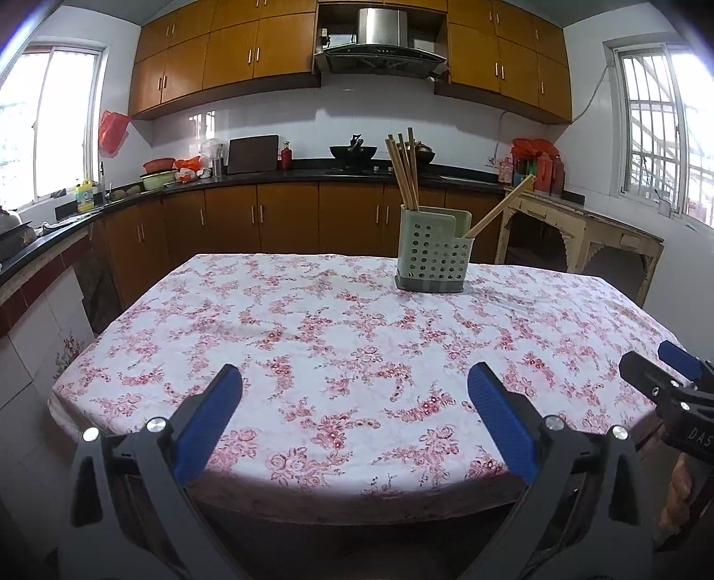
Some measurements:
### In this picture, how far from the camera is the spot at <426, 140>? Report lengths in m. Leave out the unit.
1.86

### The spot at <311, 167> and the spot at <448, 196>: which is further from the camera?
spot at <311, 167>

### Not the pixel distance, the real one: how far is the spot at <448, 196> from the spot at <426, 140>? Report lengths in m. Leave out the unit.
0.68

### What depth would a depth sensor at the camera report for the spot at <430, 187>? Report lengths in m. Leave out the unit.
1.51

### How far is the spot at <269, 416> from where the picture was taken? Report lengths in m. Leave out the unit.
0.23

